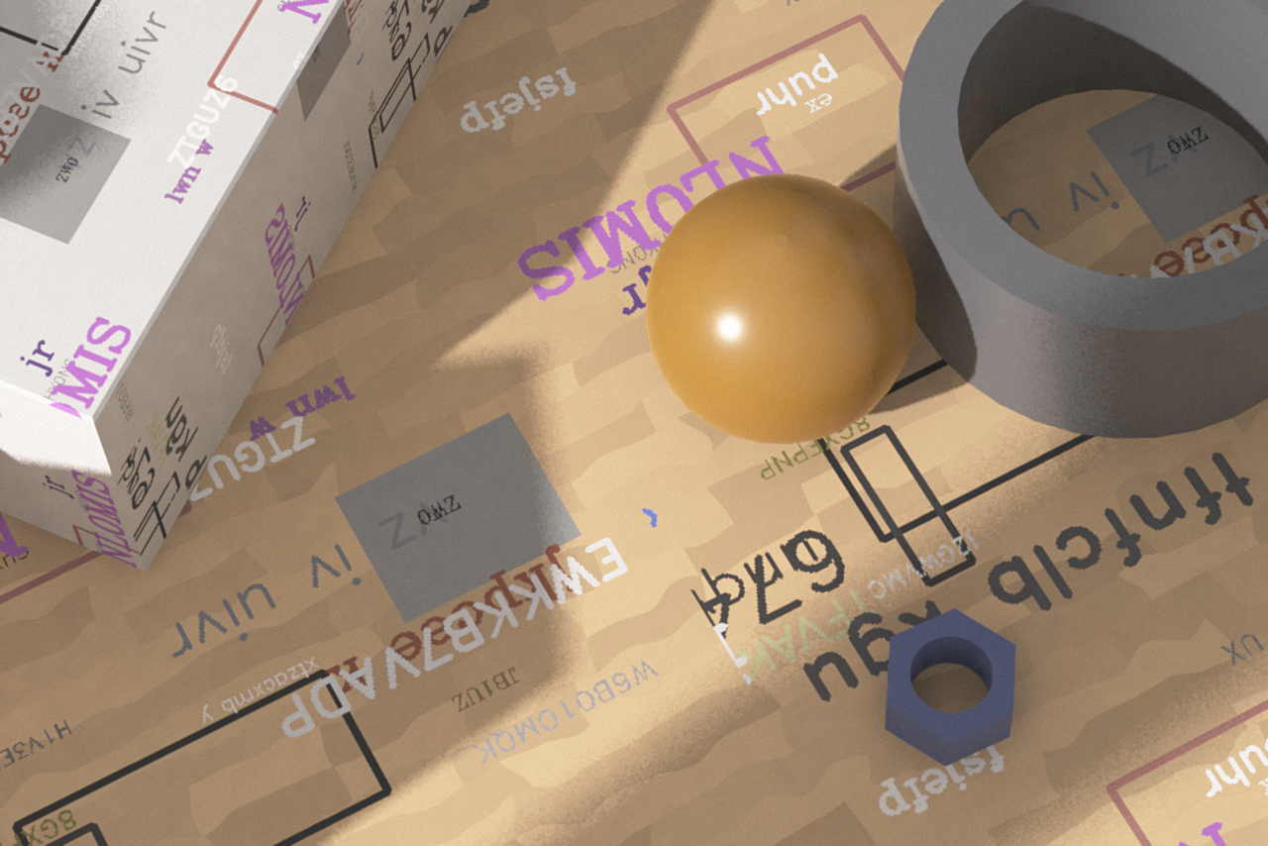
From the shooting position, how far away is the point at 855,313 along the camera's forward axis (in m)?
0.753

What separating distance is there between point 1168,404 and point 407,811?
0.180m

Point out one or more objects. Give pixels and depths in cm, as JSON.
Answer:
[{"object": "ball", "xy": [781, 309], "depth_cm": 74.9}]

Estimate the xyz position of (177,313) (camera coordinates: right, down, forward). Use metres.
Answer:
(-0.092, -0.022, 0.745)

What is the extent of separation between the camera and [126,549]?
0.778 meters

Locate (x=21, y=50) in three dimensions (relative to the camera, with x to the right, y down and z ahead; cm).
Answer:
(-12.6, -7.7, 76.4)

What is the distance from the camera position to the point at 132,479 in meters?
0.756

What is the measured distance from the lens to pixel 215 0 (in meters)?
0.768

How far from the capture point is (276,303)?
0.799 m

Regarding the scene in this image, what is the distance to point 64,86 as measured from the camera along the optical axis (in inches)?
29.89

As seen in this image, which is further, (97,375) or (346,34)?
(346,34)

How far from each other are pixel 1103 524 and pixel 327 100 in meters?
0.187

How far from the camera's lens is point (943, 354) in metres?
0.801

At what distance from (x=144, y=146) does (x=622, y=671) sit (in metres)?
0.146

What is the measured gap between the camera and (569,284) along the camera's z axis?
814mm

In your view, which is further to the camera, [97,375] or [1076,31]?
[1076,31]

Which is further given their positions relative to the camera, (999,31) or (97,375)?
(999,31)

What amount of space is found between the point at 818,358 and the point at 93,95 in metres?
0.157
